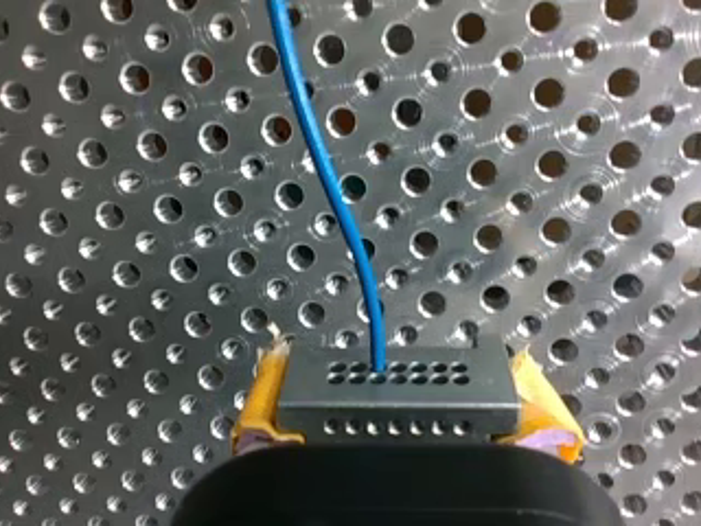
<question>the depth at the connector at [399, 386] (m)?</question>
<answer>That's 0.123 metres.</answer>
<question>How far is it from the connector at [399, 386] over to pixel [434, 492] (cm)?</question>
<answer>It comes to 4.0 centimetres.</answer>
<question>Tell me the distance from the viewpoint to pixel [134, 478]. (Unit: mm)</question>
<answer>Its depth is about 255 millimetres.</answer>
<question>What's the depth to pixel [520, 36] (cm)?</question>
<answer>Pixel [520, 36] sits about 18.3 centimetres away.</answer>
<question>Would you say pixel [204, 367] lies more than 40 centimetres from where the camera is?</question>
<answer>No.</answer>
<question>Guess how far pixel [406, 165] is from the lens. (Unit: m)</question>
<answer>I'd estimate 0.199 metres.</answer>
